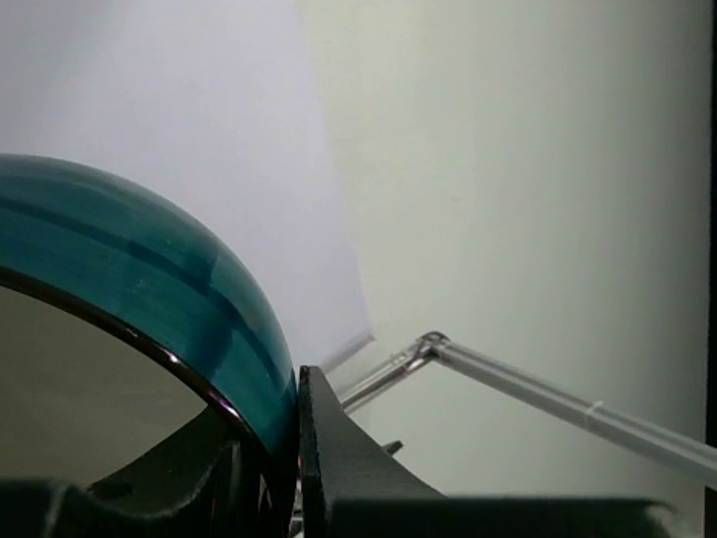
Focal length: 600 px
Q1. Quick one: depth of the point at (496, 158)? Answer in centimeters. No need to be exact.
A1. 131 cm.

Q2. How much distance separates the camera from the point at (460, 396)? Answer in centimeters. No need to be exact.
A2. 129 cm.

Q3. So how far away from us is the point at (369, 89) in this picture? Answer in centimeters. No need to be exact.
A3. 105 cm.

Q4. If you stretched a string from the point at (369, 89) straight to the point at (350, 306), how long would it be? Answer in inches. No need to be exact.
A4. 15 in.

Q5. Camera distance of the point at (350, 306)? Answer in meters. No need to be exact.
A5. 1.03 m.

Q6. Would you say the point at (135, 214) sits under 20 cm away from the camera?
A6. Yes.

